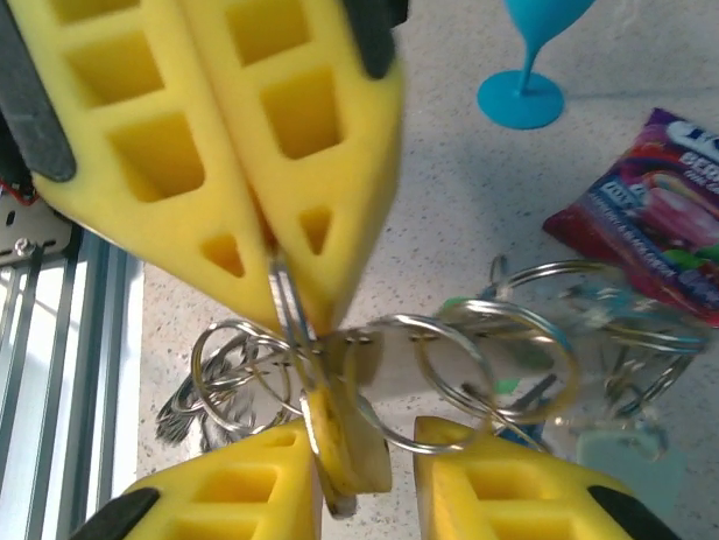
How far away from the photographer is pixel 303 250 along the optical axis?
63mm

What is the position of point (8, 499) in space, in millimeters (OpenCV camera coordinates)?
(-214, 140, 277)

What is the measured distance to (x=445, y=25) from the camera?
465mm

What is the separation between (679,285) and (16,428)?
440mm

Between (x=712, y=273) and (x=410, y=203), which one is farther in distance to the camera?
(x=410, y=203)

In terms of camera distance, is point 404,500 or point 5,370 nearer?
point 404,500

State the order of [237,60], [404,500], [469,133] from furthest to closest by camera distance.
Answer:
[469,133], [404,500], [237,60]

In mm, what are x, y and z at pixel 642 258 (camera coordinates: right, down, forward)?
(185, -8, 294)

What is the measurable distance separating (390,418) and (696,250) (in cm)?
22.2

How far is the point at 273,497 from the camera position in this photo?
62 mm

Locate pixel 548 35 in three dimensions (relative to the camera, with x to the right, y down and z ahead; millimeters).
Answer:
(139, -172, 332)

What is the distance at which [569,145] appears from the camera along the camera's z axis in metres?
0.373

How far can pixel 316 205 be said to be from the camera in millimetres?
62

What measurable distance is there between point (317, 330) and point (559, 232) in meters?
0.300

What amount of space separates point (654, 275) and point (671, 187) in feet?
0.226

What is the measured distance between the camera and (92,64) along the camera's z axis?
60mm

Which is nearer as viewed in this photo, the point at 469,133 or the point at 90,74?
the point at 90,74

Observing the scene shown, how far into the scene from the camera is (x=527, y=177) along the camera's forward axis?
0.361 meters

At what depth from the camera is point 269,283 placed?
0.204ft

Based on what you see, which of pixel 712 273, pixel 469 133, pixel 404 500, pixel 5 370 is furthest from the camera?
pixel 469 133

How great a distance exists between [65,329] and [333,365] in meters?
0.337

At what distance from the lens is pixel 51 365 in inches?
12.52

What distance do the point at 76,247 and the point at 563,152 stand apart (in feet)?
1.321
